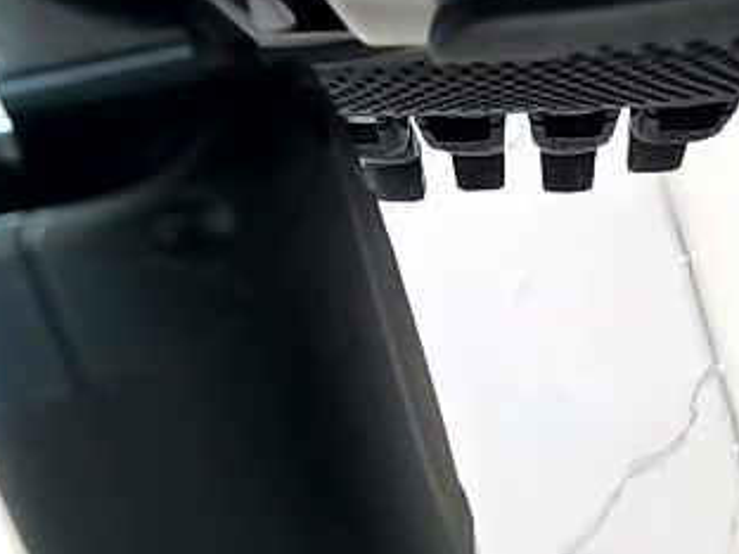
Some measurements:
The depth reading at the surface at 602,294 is 790 mm.
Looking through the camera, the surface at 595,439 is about 775 mm away.
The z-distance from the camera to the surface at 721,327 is 660 mm.
